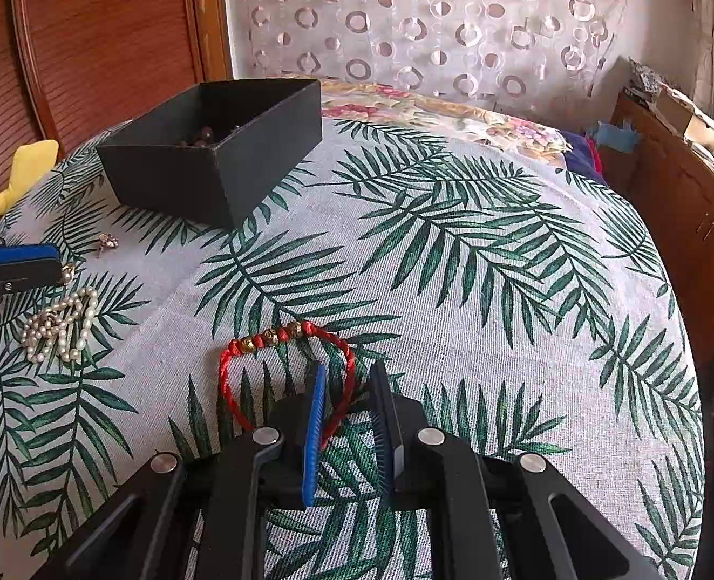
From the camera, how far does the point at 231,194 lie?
0.171 meters

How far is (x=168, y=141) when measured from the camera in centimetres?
23.4

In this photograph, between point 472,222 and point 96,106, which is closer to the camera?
point 472,222

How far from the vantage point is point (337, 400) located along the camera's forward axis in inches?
4.89

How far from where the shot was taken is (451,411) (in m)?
0.121

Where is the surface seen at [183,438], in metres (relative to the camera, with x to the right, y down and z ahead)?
(-0.069, 0.059, 0.110)

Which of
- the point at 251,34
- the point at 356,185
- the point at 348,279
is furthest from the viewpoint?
the point at 251,34

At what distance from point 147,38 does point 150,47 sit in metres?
0.042

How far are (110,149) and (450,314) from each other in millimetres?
237

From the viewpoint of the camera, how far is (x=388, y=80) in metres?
1.728

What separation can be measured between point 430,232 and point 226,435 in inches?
5.84

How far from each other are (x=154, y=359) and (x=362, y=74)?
2.105 metres

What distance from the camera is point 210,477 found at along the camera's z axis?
2.57 inches

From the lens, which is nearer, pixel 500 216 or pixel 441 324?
pixel 441 324

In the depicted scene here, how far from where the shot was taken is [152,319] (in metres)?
0.146

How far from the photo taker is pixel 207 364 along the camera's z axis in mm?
132

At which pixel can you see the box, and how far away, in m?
(220,164), 0.153 m

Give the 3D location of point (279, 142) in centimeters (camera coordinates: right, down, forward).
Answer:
(-5.0, -9.7, 19.8)
